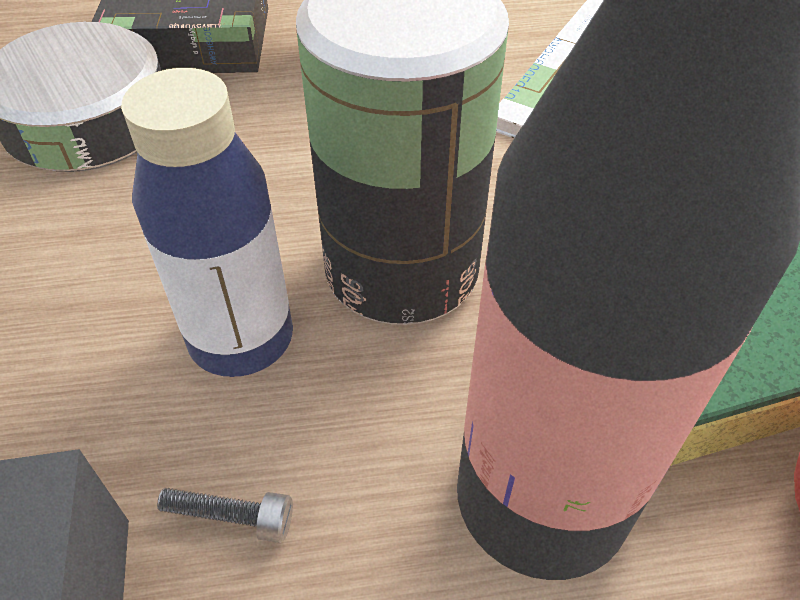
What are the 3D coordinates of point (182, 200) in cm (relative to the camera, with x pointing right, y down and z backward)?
(-6.5, -3.0, -22.2)

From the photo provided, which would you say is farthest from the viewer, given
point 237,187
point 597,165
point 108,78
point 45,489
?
point 108,78

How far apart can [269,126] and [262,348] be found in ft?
0.50

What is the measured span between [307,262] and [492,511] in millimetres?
148

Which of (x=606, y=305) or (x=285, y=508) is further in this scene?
(x=285, y=508)

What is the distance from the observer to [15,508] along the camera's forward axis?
20.1 cm

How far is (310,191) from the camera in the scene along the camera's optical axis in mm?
355

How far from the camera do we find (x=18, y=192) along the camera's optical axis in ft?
1.16

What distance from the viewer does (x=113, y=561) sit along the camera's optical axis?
9.04 inches

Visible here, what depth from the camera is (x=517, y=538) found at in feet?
0.73

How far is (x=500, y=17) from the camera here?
0.23 metres

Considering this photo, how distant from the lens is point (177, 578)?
0.24 metres

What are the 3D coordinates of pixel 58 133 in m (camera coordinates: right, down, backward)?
(-0.156, -0.076, -0.341)

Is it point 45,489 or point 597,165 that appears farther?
point 45,489

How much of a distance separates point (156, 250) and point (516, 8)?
0.31 metres

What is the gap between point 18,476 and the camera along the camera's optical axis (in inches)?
8.14

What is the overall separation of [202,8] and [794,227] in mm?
356
